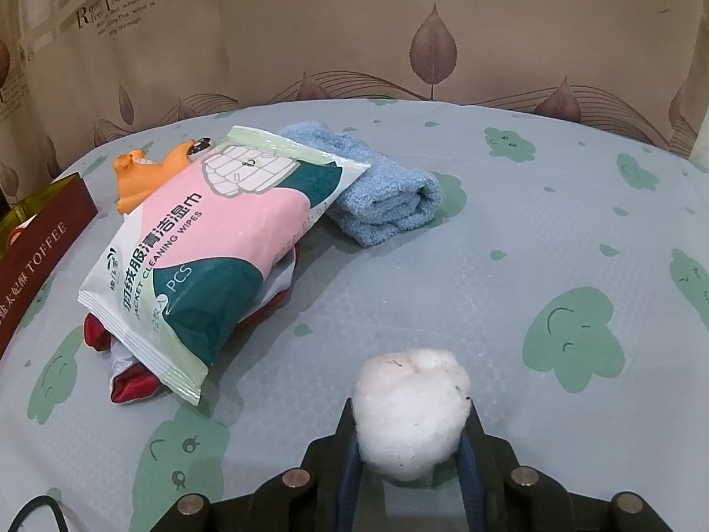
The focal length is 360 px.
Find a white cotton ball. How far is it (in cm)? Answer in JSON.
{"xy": [410, 403], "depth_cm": 9.7}
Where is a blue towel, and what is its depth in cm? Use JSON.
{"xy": [391, 200], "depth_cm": 17.1}
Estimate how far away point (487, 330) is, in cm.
15.1
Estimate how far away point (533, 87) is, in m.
0.301
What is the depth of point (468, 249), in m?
0.185
